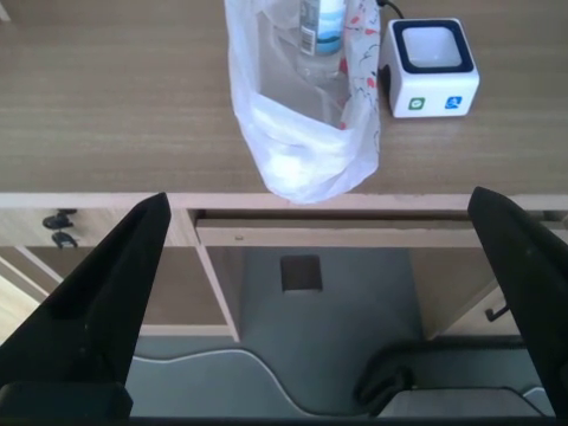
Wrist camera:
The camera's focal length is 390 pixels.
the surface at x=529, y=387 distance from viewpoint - 99.2 cm
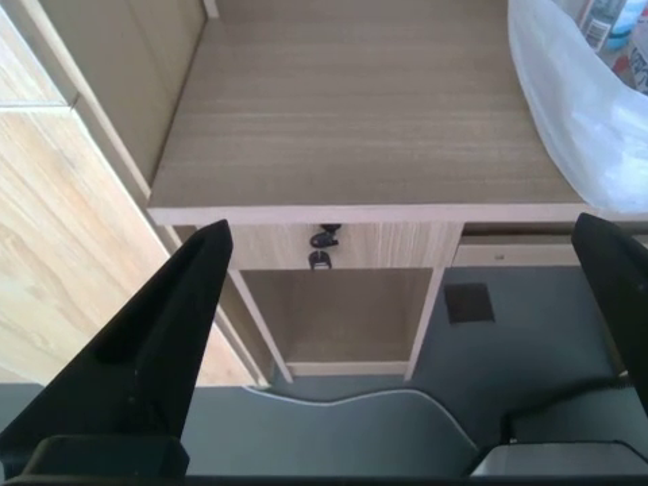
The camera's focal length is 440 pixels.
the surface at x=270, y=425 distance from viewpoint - 100.3 cm
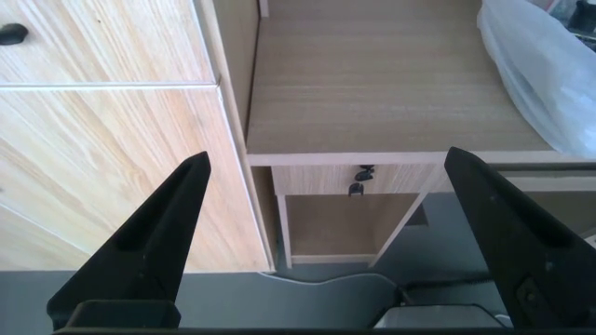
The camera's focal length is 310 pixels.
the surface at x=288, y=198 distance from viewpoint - 63.3 cm
